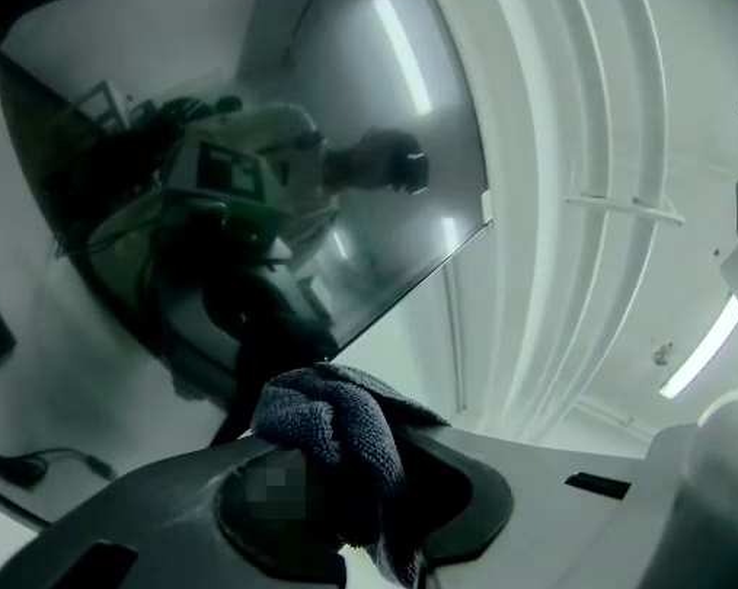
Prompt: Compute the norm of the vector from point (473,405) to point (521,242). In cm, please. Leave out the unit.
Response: 133.3

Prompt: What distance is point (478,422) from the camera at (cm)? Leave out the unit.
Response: 161.5

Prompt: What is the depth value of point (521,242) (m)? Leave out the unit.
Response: 0.855

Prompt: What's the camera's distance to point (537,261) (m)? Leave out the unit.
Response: 0.863

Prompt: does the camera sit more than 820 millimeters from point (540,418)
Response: yes

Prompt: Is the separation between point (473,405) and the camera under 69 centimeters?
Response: no

